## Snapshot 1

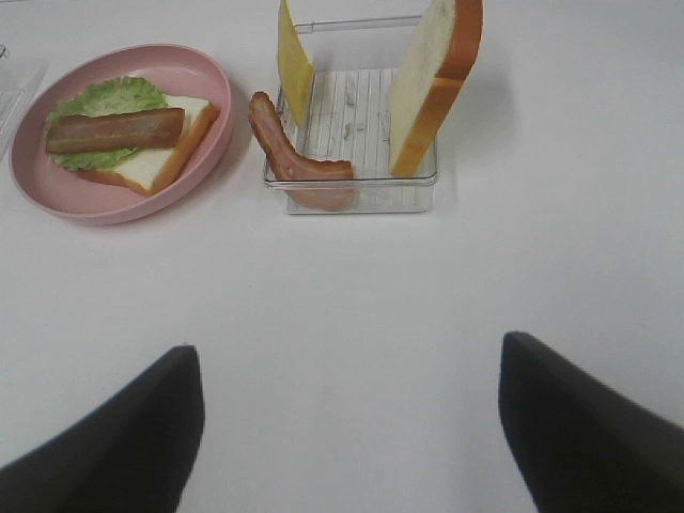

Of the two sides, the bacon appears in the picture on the left.
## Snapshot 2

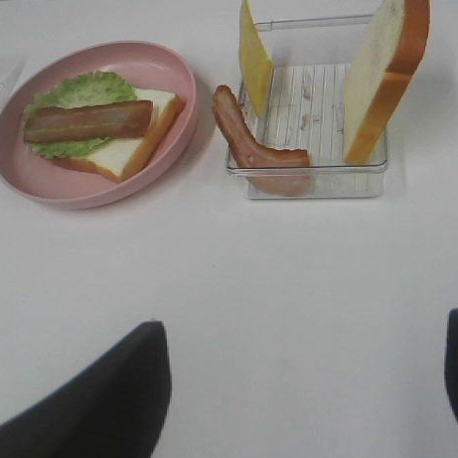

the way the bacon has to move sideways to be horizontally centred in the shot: right.
